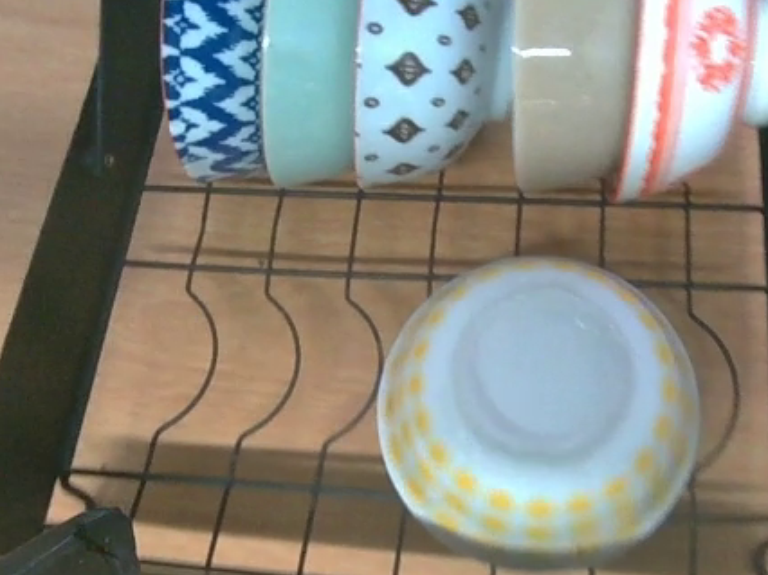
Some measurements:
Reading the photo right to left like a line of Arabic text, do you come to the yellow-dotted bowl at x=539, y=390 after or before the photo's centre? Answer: before
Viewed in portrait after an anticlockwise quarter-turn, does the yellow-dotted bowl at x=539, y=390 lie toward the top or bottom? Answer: top
